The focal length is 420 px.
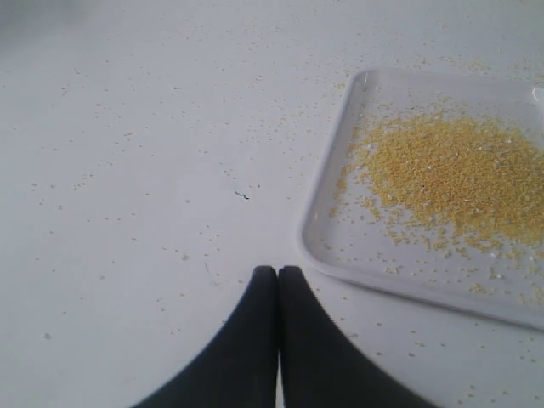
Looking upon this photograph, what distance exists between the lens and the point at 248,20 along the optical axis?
0.560 m

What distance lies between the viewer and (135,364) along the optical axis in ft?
0.775

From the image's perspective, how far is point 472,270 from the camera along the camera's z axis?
26.7 cm

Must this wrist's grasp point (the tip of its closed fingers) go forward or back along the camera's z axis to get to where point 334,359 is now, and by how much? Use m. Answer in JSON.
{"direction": "back", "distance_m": 0.047}

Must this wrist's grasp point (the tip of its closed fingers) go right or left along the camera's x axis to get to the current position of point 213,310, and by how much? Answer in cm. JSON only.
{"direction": "left", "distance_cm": 3.7}

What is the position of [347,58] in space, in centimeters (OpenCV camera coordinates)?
(8.7, -14.5, 47.8)

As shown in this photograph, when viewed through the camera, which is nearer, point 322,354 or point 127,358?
point 322,354

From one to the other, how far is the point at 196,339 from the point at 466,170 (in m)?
0.235

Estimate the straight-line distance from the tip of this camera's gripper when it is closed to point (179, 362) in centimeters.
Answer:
14.4

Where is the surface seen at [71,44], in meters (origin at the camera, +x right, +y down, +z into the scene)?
(-0.251, -0.177, 0.533)

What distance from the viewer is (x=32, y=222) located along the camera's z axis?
12.38 inches

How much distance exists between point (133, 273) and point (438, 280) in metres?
0.197

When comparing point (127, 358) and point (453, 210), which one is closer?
point (127, 358)

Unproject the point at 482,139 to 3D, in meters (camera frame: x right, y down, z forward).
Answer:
(0.177, -0.038, 0.354)

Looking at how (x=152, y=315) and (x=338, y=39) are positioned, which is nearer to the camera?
(x=152, y=315)

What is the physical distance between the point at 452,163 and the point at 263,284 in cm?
27.7

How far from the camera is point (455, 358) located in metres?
0.231

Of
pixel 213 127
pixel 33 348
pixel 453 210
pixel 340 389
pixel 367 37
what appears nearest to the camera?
pixel 340 389

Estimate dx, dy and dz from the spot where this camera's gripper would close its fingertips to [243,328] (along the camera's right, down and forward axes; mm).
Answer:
(-7, -3, -36)

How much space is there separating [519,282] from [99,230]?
283mm

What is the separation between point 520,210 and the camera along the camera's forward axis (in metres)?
0.297

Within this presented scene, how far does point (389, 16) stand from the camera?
21.55 inches

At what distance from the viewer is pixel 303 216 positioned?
0.304 m

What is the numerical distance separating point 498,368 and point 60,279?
0.268 m

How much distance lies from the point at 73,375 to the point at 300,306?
0.199 meters

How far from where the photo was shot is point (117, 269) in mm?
281

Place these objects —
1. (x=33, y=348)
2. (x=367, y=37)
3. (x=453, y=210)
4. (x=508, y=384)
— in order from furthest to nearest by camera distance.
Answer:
(x=367, y=37)
(x=453, y=210)
(x=33, y=348)
(x=508, y=384)
